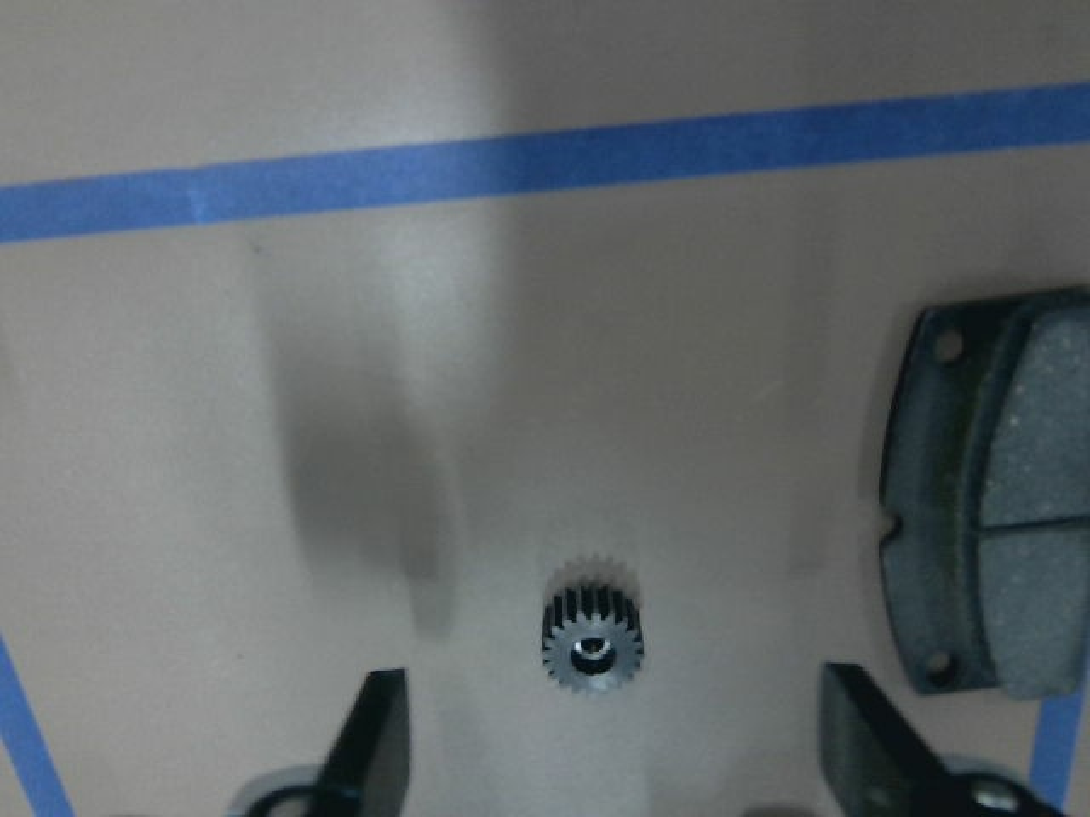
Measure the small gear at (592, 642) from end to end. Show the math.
True size ≈ 2.2 cm
Edge pixels: (592, 584), (592, 691)
Size in pixels = 691 - 584 = 107 px
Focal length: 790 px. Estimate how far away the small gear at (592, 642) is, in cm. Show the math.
Depth = focal length · true size / size in pixels = 790 · 2.2 / 107 = 16.2 cm
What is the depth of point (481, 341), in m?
0.153
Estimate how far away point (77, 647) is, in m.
0.177
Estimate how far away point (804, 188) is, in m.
0.142
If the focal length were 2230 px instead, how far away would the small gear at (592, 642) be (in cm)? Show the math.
Depth = focal length · true size / size in pixels = 2230 · 2.2 / 107 = 45.9 cm
